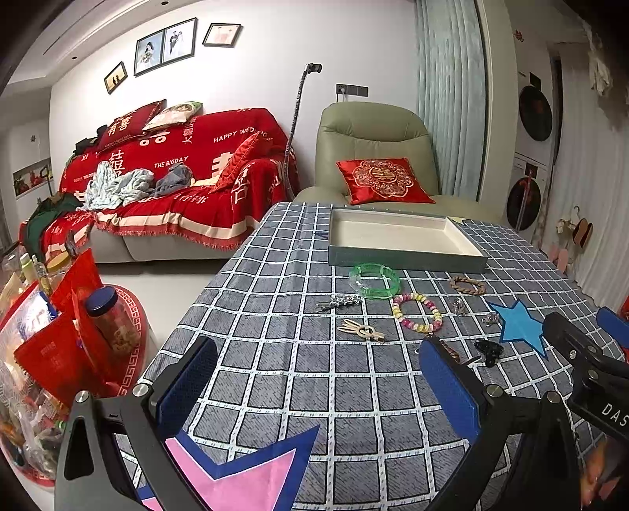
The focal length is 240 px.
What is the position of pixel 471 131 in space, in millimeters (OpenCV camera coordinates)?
(887, -791, 1027)

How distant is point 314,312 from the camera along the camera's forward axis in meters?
0.298

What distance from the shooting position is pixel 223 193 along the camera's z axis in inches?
43.91

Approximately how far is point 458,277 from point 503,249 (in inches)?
10.32

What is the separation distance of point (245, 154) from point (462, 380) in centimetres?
125.9

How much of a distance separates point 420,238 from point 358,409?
0.405 m

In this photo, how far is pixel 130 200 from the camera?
1.161 m

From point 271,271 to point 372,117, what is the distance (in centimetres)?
137.7

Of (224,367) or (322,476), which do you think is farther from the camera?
(224,367)

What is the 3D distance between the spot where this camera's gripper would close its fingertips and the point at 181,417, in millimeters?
84

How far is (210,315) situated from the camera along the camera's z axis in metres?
0.283

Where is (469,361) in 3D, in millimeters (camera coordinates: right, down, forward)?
(170, 104, 218)

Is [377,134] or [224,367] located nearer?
[224,367]

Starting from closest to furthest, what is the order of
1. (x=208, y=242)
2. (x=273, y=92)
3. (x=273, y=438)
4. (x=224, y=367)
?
(x=273, y=438) < (x=224, y=367) < (x=208, y=242) < (x=273, y=92)

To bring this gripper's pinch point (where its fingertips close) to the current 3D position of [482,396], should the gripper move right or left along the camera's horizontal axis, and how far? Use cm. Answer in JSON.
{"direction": "right", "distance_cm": 5.6}

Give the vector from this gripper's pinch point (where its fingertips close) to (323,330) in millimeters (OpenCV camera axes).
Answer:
(7, 36, 141)

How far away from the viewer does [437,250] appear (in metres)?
0.443

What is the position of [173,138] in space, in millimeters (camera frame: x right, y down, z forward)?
(-1080, -978, 1399)

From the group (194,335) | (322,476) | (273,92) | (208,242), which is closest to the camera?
(322,476)

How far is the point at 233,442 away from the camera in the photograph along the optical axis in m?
0.152

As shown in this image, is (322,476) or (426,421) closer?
(322,476)

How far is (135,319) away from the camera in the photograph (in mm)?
526

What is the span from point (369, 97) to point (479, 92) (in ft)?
3.086

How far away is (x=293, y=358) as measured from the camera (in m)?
0.236

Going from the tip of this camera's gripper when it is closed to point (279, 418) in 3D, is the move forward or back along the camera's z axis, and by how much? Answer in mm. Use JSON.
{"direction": "forward", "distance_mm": 47}

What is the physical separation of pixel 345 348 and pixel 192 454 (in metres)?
0.188

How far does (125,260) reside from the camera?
1196mm
